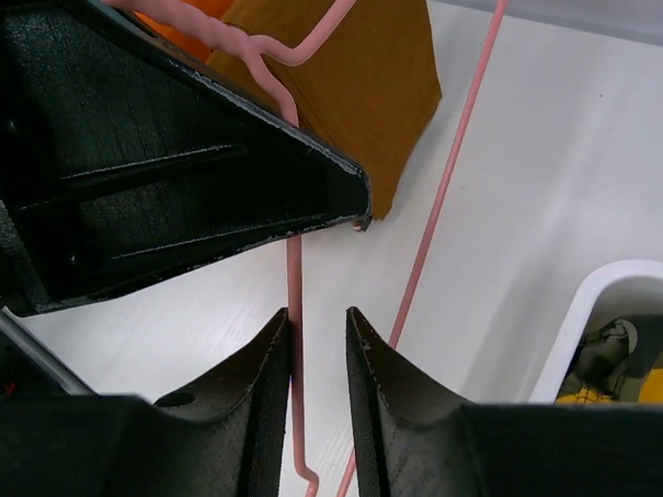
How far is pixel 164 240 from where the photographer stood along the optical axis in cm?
10.4

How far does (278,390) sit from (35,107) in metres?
0.082

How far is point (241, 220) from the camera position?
10.7cm

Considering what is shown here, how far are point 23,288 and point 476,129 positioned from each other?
0.524m

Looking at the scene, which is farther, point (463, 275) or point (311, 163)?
point (463, 275)

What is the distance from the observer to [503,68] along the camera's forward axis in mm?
549

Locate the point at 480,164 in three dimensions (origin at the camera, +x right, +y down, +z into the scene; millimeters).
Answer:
(176, -99, 509)

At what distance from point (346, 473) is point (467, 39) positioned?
1.825 ft

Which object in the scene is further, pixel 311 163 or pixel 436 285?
pixel 436 285

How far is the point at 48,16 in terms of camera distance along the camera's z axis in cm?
8.2

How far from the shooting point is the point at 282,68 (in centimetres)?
27.9

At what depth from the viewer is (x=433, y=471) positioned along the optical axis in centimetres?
4.8

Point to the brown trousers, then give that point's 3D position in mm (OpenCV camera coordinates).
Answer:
(362,97), at (27, -132, 377)

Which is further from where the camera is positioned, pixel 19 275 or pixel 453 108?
pixel 453 108

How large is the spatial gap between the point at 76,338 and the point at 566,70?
0.718m

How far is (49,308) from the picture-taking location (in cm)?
9.1

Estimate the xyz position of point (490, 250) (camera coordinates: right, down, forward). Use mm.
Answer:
(173, 2, 469)

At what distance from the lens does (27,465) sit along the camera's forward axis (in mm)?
30
